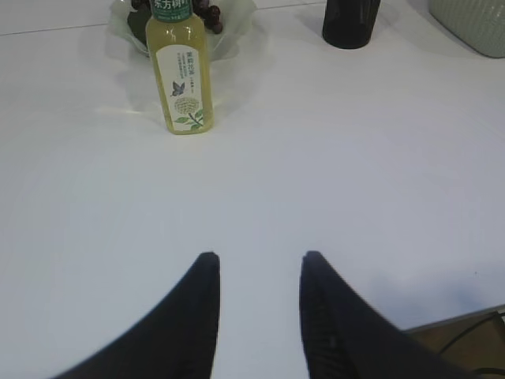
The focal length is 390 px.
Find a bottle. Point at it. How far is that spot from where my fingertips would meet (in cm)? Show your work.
Where the fingertips would meet: pixel (260, 278), depth: about 12.0 cm
Bottle: pixel (182, 75), depth: about 42.2 cm
Forward = object depth - fingertip depth = 42.2 - 12.0 = 30.2 cm
Right of the fingertips: about -7.9 cm
Down from the fingertips: about -14.1 cm
Distance = sqrt(forward^2 + right^2 + down^2) = sqrt(30.2^2 + (-7.9)^2 + (-14.1)^2) = 34.3 cm
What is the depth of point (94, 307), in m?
0.353
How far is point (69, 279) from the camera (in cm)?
36.9
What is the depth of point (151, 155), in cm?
46.9
